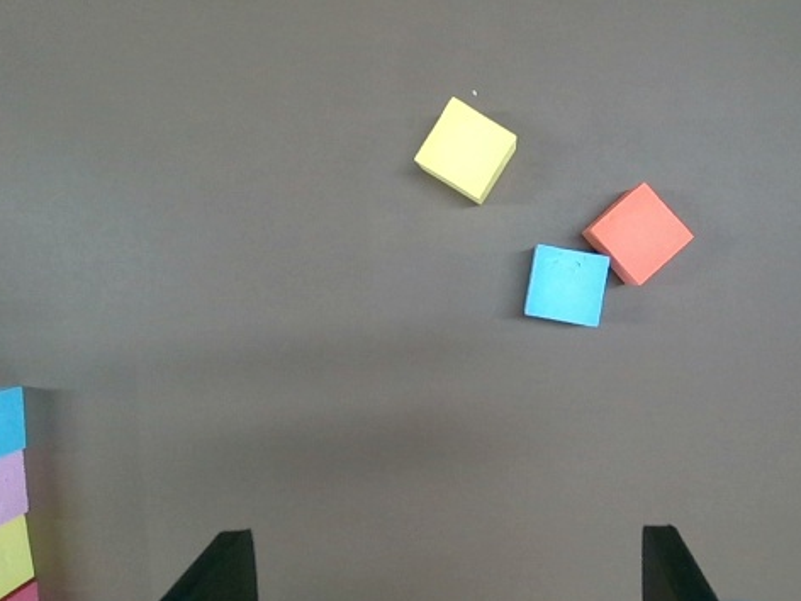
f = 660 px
Prompt: For a 3 cm opening, is the light blue cube at (564, 286) narrow enough? Return a boolean.
Response: false

Prompt: Teleop here, how wide is the yellow cube at (464, 150) so I can set the jaws? Roughly is fine.
Response: around 7 cm

Prompt: Please give distance of the yellow cube at (464, 150) from the orange cube at (638, 233). Roughly is fine.
Response: around 16 cm

